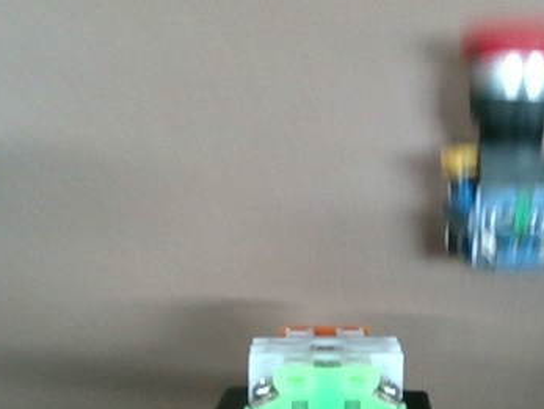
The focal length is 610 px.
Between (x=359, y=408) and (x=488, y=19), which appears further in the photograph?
(x=488, y=19)

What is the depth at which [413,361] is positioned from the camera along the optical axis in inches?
8.51

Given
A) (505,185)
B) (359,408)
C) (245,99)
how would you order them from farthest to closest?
(245,99) > (505,185) > (359,408)

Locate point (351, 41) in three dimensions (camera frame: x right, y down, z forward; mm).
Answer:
(28, -56, 207)

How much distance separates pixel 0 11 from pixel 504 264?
0.177 m

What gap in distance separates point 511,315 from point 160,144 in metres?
0.140

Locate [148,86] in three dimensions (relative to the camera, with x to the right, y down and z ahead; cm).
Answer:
(-3.9, -3.8, 20.6)

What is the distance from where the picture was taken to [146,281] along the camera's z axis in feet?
0.688

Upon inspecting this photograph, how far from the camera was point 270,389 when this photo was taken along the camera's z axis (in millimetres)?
140

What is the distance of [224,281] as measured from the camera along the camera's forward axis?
211mm

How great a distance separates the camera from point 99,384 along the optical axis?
0.692ft

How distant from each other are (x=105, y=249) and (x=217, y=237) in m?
0.036

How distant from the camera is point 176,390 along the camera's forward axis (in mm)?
212

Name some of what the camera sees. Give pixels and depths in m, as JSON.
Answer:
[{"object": "green button", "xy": [325, 405], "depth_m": 0.137}]

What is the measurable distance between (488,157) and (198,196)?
96 millimetres

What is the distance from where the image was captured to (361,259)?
0.213m

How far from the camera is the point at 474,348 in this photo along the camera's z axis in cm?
21.7

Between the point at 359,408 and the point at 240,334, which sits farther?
the point at 240,334
